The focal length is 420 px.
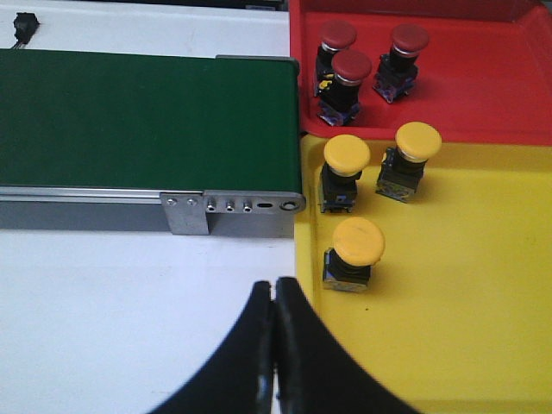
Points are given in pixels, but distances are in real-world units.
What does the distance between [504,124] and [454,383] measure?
28.6 cm

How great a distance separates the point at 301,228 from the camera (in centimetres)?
36.0

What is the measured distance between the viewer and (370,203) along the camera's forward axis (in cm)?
40.6

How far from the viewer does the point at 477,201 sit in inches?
16.24

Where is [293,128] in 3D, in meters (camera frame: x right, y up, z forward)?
(0.017, 0.059, 0.364)

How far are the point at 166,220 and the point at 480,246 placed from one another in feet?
0.938

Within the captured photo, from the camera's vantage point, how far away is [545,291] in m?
0.366

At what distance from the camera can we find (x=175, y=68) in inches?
15.41

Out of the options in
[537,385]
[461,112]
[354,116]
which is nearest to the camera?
[537,385]

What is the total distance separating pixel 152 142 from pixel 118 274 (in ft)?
0.378

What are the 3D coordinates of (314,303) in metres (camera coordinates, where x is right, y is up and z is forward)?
(0.032, -0.084, 0.338)

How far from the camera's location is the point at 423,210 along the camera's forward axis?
1.327 feet

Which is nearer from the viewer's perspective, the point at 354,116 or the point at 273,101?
the point at 273,101

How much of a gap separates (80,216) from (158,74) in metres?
0.147

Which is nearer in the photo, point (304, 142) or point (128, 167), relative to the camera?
point (128, 167)

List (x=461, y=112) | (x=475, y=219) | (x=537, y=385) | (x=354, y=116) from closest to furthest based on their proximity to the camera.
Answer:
1. (x=537, y=385)
2. (x=475, y=219)
3. (x=354, y=116)
4. (x=461, y=112)

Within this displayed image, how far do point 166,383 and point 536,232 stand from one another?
1.146 ft

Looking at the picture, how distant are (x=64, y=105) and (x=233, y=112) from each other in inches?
5.60

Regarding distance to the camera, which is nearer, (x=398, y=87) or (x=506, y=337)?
(x=506, y=337)

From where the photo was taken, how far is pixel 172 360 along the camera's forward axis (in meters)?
0.327

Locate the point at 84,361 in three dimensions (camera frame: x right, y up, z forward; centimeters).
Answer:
(-14.3, -12.4, 32.3)

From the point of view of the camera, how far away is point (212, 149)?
0.347 metres

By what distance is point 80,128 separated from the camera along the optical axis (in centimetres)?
35.1
